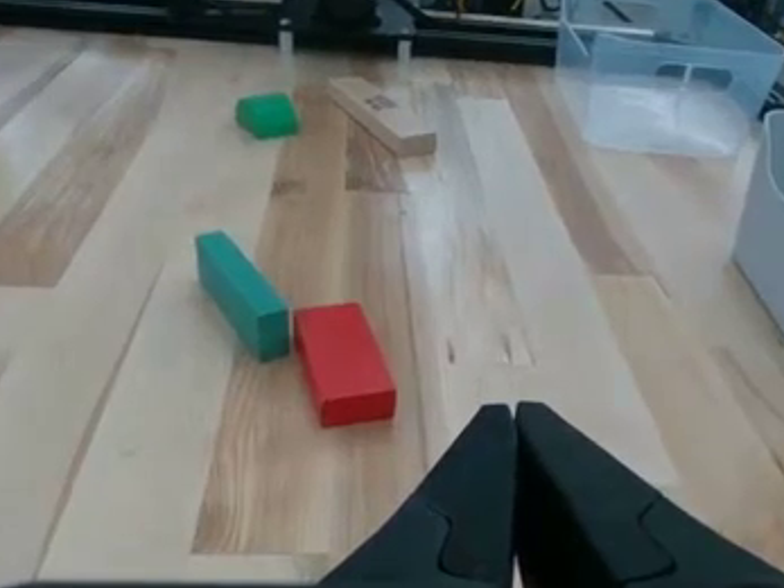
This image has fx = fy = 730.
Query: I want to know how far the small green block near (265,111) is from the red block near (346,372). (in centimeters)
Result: about 28 centimeters
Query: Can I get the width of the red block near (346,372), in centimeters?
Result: about 3 centimeters
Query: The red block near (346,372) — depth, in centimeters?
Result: about 29 centimeters
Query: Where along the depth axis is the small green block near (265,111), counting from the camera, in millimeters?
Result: about 500 millimeters
